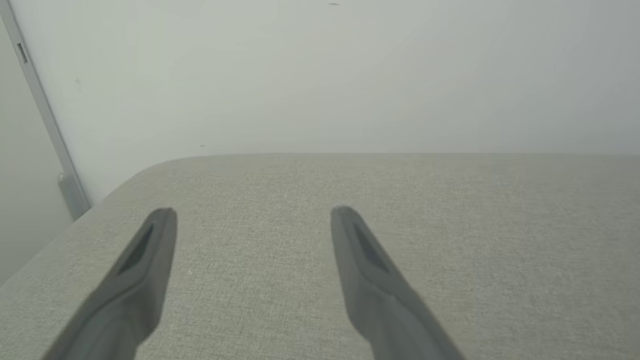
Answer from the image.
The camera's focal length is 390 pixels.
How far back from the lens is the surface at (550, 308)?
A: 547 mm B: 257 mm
B: 257 mm
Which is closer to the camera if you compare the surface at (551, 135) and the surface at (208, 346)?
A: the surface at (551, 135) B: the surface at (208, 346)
B: the surface at (208, 346)
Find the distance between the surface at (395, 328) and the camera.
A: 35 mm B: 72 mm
B: 72 mm
